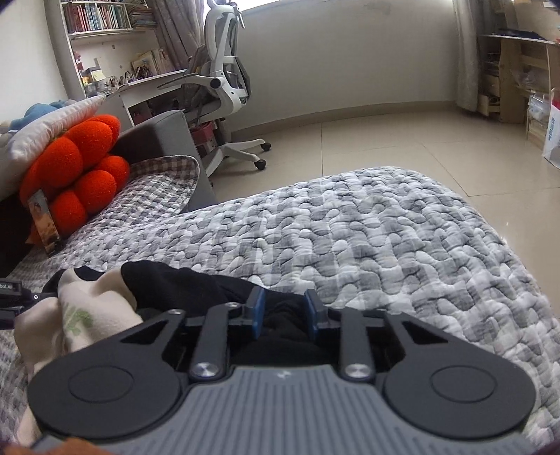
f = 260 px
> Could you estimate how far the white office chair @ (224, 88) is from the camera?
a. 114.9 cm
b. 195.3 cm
a. 114.9 cm
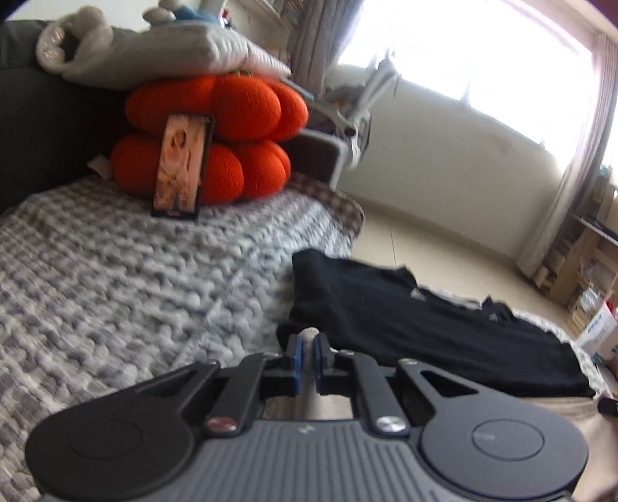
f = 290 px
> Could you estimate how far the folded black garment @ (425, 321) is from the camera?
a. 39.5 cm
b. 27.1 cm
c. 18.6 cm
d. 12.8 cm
b. 27.1 cm
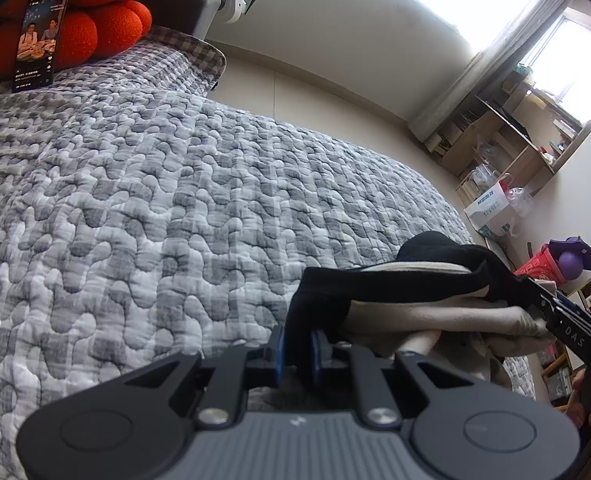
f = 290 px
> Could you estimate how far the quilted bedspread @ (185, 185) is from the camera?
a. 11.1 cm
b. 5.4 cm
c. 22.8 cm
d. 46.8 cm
c. 22.8 cm
